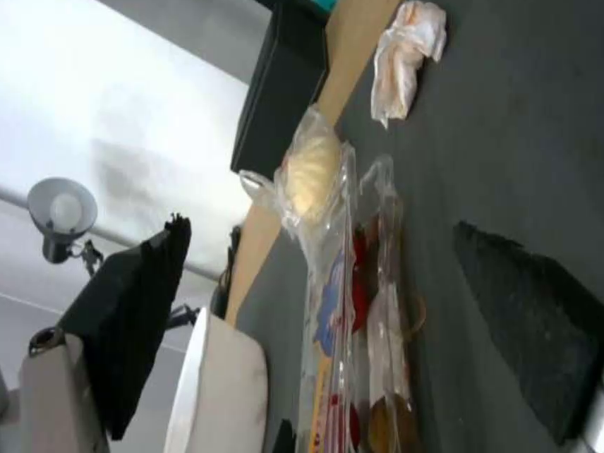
Question: Please give distance of the surface at [361, 262] from the surface at [516, 121]. Round it. Answer in a sentence.
Answer: The real-world distance between the surface at [361, 262] and the surface at [516, 121] is approximately 0.12 meters.

Question: In terms of distance to the camera, which is greater: the surface at [516, 121] or the surface at [361, 262]? Answer in a sentence.
Answer: Between the surface at [516, 121] and the surface at [361, 262], the more distant from the lens is the surface at [361, 262].

Question: What's the distance from my viewpoint to the surface at [169, 89]? Round it. Answer in a sentence.
Answer: From where the picture was taken, the surface at [169, 89] is about 0.71 meters away.

Question: Let me know the depth of the surface at [567, 148]. Round it. Answer in a sentence.
Answer: The surface at [567, 148] lies at roughly 0.16 meters from the camera.

Question: How far into the scene is the surface at [538, 8], counting from the camera? Round it. Answer in a sentence.
Answer: In this image, the depth of the surface at [538, 8] is roughly 0.19 meters.

Question: Compute the depth of the surface at [562, 17] in camera coordinates. Round it. Answer in a sentence.
Answer: Looking through the camera, the surface at [562, 17] is about 0.18 meters away.

Question: what's the real distance the surface at [567, 148] to the surface at [169, 89]
Round it. Answer in a sentence.
Answer: The surface at [567, 148] and the surface at [169, 89] sit about 0.70 meters from each other.

